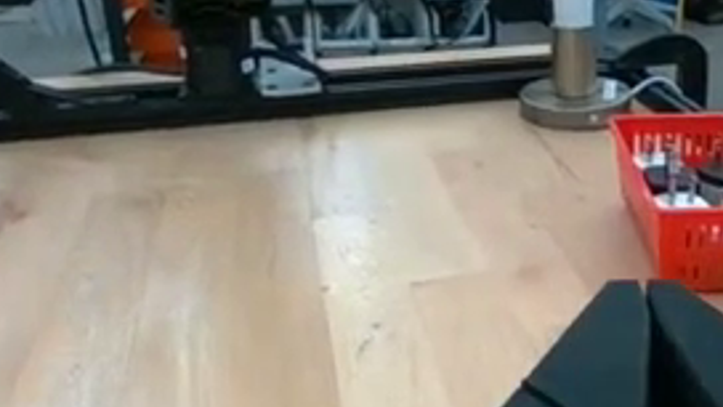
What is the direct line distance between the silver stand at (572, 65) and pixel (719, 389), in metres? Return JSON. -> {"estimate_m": 0.662}
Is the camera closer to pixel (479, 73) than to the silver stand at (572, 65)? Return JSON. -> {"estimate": false}
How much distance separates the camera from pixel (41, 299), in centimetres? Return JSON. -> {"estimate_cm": 51.4}
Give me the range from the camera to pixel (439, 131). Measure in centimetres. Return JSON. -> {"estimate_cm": 71.5}
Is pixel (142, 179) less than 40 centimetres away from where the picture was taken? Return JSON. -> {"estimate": false}
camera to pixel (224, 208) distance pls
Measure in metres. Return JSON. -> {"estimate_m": 0.606}
